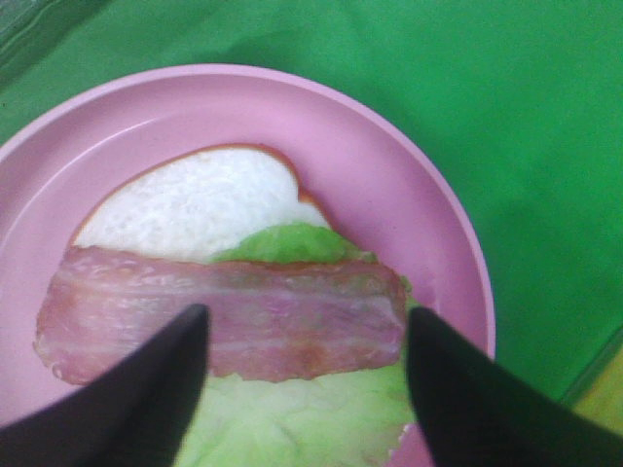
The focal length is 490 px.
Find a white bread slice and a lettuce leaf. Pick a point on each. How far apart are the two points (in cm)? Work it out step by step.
White bread slice: at (196, 204), depth ≈ 17.7 cm
Lettuce leaf: at (293, 428), depth ≈ 18.5 cm
Difference in the image plane ≈ 9.1 cm
Depth difference = 18.5 - 17.7 = 0.8 cm
Total distance = sqrt(difference in the image plane^2 + depth difference^2) = sqrt(9.1^2 + 0.8^2) = 9.1 cm
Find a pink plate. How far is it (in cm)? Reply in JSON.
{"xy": [389, 165], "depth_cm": 19.0}
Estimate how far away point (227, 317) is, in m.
0.108
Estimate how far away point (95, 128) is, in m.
0.172
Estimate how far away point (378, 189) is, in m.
0.199
